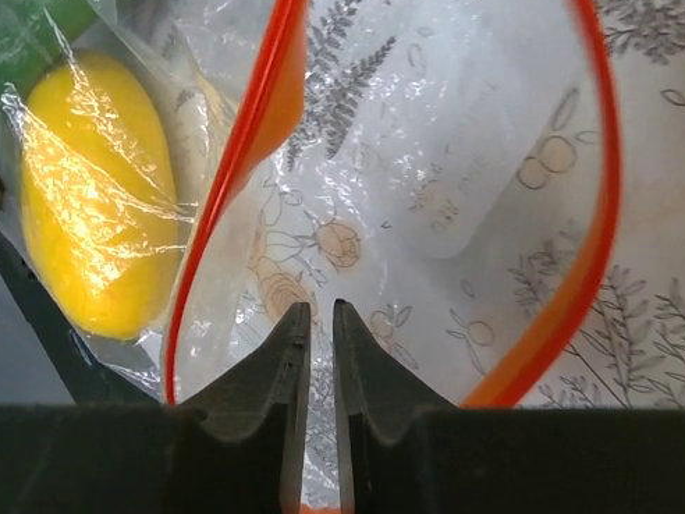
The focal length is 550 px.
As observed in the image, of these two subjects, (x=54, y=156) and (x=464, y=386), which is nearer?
(x=464, y=386)

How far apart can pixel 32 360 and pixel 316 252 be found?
0.320 metres

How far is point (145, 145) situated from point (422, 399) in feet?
0.532

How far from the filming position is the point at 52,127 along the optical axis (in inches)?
7.95

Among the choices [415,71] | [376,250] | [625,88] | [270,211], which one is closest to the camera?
[625,88]

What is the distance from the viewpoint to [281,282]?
0.716ft

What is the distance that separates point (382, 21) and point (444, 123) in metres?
0.036

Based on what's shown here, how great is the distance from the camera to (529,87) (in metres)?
0.142

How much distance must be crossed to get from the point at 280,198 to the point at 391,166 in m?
0.052

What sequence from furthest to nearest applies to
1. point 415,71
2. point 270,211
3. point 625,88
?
point 270,211
point 415,71
point 625,88

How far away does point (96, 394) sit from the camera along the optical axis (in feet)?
1.164

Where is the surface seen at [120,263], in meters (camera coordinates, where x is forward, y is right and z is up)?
(0.205, -0.084, -0.003)

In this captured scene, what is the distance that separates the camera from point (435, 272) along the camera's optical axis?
17.4 centimetres

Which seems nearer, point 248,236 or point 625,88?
point 625,88

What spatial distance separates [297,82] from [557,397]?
5.13 inches

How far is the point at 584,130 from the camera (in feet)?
0.448

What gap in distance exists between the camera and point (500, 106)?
147 mm

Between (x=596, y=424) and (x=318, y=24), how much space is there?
16.7cm

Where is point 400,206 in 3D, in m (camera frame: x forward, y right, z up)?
(0.175, 0.018, 0.016)

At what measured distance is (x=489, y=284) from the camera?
164mm

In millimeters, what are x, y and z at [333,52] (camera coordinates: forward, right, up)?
(175, -3, 66)

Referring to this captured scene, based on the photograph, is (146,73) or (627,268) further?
(146,73)

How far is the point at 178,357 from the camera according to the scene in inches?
9.96
